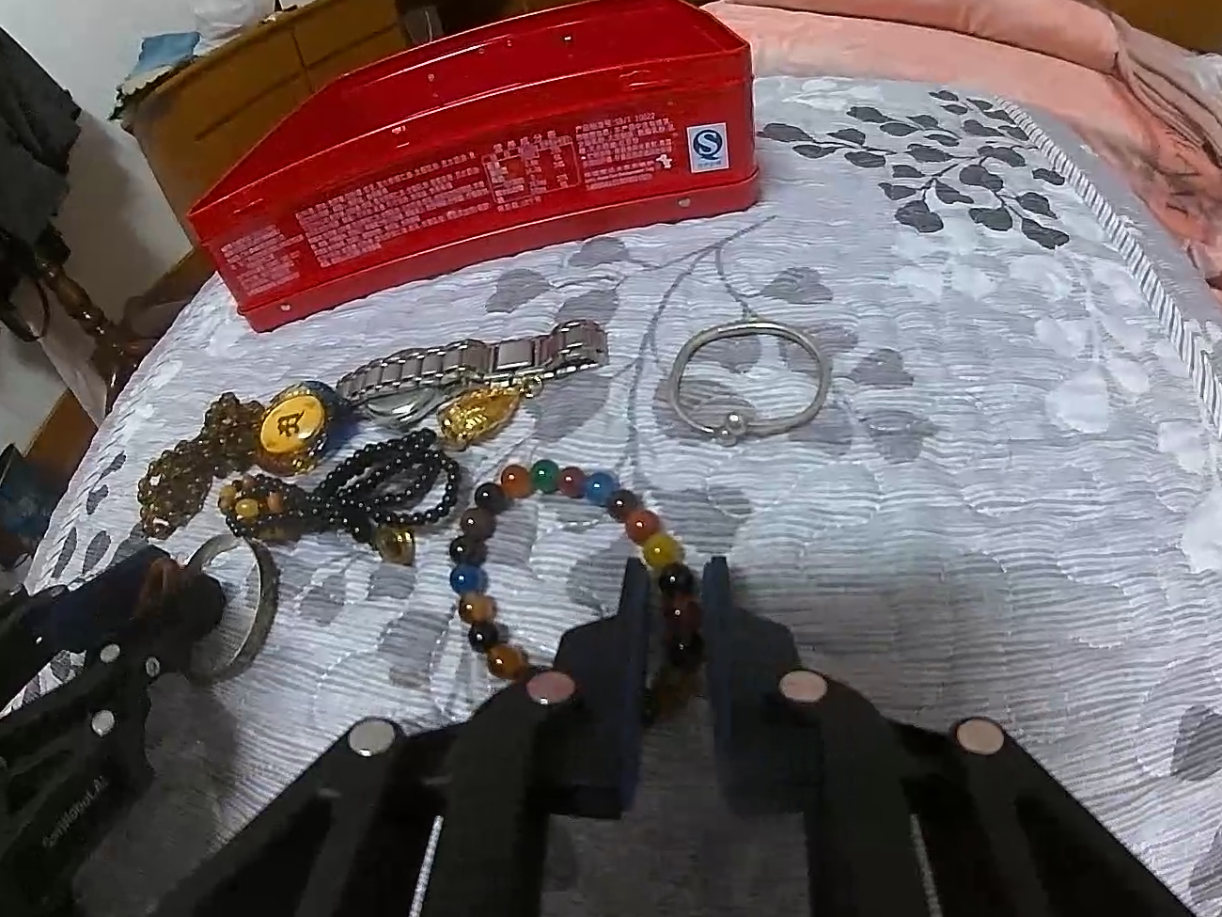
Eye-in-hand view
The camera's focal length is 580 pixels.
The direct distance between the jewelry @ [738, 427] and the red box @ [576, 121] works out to 12 cm.
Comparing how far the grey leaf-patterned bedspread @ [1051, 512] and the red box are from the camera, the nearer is the grey leaf-patterned bedspread.
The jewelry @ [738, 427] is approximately 5 cm in width.
